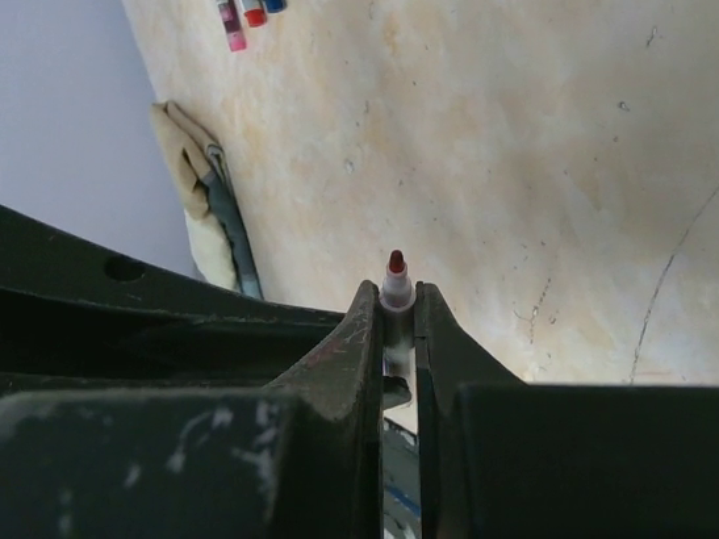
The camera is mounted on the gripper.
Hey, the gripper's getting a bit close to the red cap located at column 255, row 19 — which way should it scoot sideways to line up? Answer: left
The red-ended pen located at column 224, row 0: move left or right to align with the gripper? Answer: right
